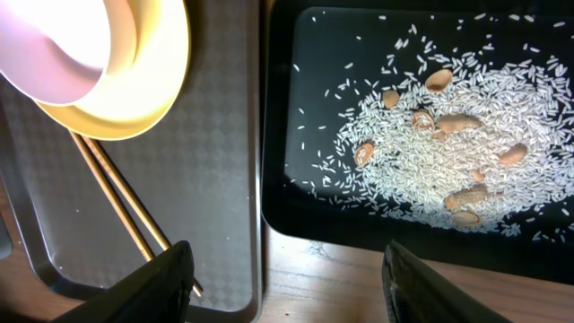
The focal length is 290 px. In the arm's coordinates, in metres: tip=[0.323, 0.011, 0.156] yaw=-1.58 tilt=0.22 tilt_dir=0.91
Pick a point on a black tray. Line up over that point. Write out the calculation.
Black tray: at (303, 218)
Spot straight below the gripper: (319, 146)
Error right in the image ≈ -0.011 m
Error up in the image ≈ -0.065 m
Image right, in the arm's axes = (cos(yaw), sin(yaw)) = (cos(-1.58), sin(-1.58)) = (-0.009, -1.000)
Image up, in the arm's axes = (-sin(yaw), cos(yaw)) = (1.000, -0.009)
Move = error right × image right + error up × image up = -0.011 × (-0.009, -1.000) + (-0.065) × (1.000, -0.009) = (-0.065, 0.012) m
Target = tip + move = (0.323, 0.011) + (-0.065, 0.012) = (0.258, 0.023) m
Length of the move = √((-0.065)² + 0.012²) = 0.066 m
Already lined up (within 0.02 m)? 0.066 ≥ 0.02, so no
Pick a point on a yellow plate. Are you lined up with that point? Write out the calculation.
Yellow plate: at (114, 116)
Spot straight below the gripper: (319, 146)
Error right in the image ≈ -0.196 m
Error up in the image ≈ 0.020 m
Image right, in the arm's axes = (cos(yaw), sin(yaw)) = (cos(-1.58), sin(-1.58)) = (-0.009, -1.000)
Image up, in the arm's axes = (-sin(yaw), cos(yaw)) = (1.000, -0.009)
Move = error right × image right + error up × image up = -0.196 × (-0.009, -1.000) + 0.020 × (1.000, -0.009) = (0.022, 0.196) m
Target = tip + move = (0.323, 0.011) + (0.022, 0.196) = (0.345, 0.207) m
Length of the move = √(0.022² + 0.196²) = 0.197 m
Lined up (within 0.02 m)? 0.197 ≥ 0.02, so no
